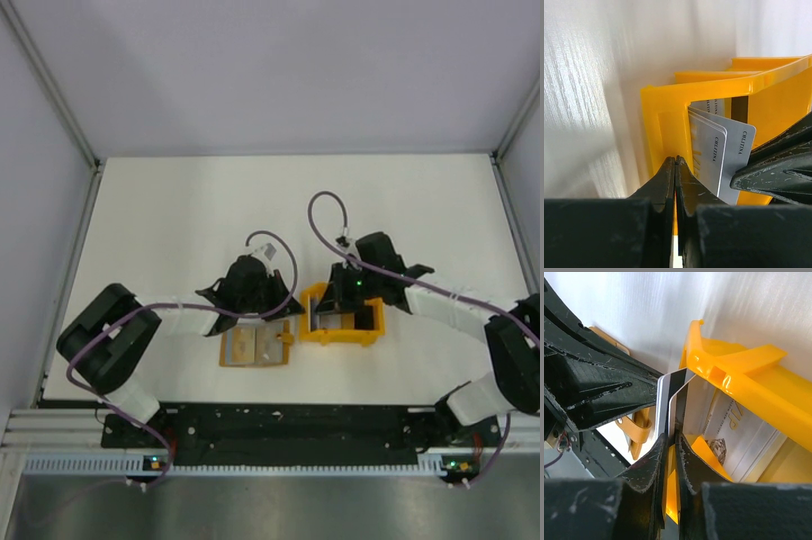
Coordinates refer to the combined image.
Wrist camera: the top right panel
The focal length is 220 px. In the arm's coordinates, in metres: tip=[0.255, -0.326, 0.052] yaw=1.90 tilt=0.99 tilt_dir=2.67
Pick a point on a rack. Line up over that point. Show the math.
Rack: pixel (660, 122)
Going straight down, the gripper lands at: (640, 150)
Gap right in the picture ≈ -0.008 m (measured in the arm's xy plane; from this camera angle, the point appears right of the landing spot)
Gap up in the picture ≈ 0.027 m
Picture right, in the arm's axes = (cos(yaw), sin(yaw)) = (cos(1.90), sin(1.90)) = (-0.323, 0.946)
Picture up, in the arm's axes = (-sin(yaw), cos(yaw)) = (-0.946, -0.323)
Move = gap right × picture right + gap up × picture up = -0.008 × (-0.323, 0.946) + 0.027 × (-0.946, -0.323) = (-0.023, -0.016) m
Target = tip + move = (0.255, -0.326) + (-0.023, -0.016) = (0.232, -0.342) m
Distance to move = √((-0.023)² + (-0.016)²) = 0.028 m
Already lined up (within 0.02 m)? 0.028 ≥ 0.02, so no
